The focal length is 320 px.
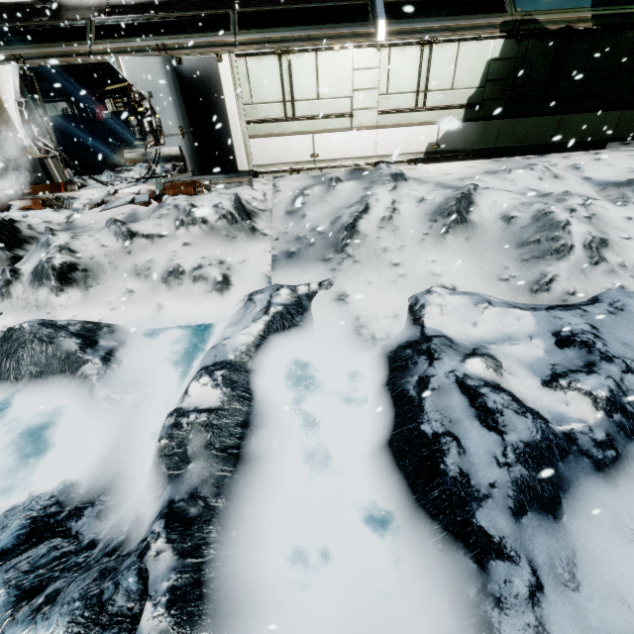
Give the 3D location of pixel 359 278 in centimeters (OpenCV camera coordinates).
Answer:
(77, -70, 582)

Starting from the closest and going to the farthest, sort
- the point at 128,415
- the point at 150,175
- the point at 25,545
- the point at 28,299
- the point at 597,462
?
the point at 25,545 < the point at 597,462 < the point at 128,415 < the point at 28,299 < the point at 150,175

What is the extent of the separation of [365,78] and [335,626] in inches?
412

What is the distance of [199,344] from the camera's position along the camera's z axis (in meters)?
5.34

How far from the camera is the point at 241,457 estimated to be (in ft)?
11.0

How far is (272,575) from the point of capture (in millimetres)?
2750

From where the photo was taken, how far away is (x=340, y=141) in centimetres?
909

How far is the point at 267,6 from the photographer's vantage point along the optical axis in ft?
26.8

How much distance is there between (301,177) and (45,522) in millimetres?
8983

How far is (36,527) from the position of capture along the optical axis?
278 centimetres

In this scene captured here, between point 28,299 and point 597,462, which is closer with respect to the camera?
point 597,462

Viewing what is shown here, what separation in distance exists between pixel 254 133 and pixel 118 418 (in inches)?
315

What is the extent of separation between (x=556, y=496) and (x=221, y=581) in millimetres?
2982

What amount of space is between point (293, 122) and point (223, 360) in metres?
7.38

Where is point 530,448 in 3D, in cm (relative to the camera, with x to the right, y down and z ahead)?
(199, 123, 296)

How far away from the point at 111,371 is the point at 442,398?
446 centimetres

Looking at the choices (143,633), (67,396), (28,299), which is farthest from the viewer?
(28,299)

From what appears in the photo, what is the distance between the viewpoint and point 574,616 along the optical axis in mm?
2277

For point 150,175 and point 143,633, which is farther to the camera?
point 150,175

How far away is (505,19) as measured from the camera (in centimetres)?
823

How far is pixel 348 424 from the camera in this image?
3936 mm

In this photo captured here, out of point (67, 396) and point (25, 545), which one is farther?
point (67, 396)

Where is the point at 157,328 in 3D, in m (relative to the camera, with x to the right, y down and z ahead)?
(-2.82, 0.20, 5.58)
